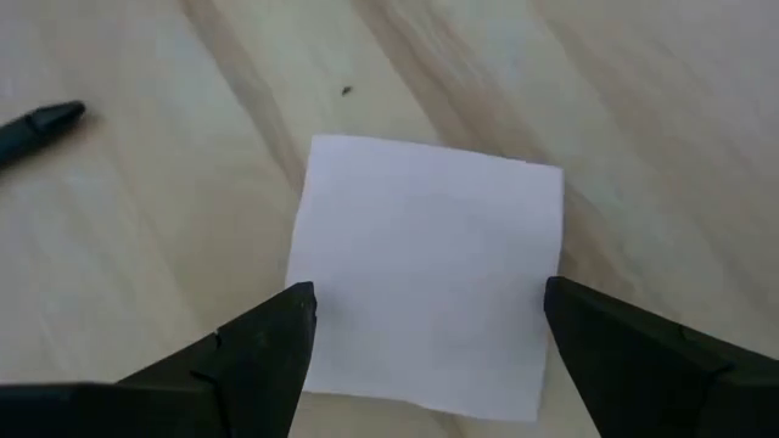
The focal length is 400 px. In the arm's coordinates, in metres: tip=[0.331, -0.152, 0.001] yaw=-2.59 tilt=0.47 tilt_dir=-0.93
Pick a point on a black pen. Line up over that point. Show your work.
Black pen: at (28, 134)
Where the gripper would land: (428, 290)
Error right in the image ~ -0.125 m
Error up in the image ~ 0.049 m
Image right, in the arm's axes = (cos(yaw), sin(yaw)) = (cos(-2.59), sin(-2.59)) = (-0.852, -0.524)
Image up, in the arm's axes = (-sin(yaw), cos(yaw)) = (0.524, -0.852)
Move = error right * image right + error up * image up = -0.125 * (-0.852, -0.524) + 0.049 * (0.524, -0.852) = (0.132, 0.024) m
Target = tip + move = (0.331, -0.152) + (0.132, 0.024) = (0.463, -0.128) m
Length of the move = sqrt(0.132**2 + 0.024**2) = 0.134 m
Lined up before moving (within 0.02 m)? 0.134 >= 0.02, so no
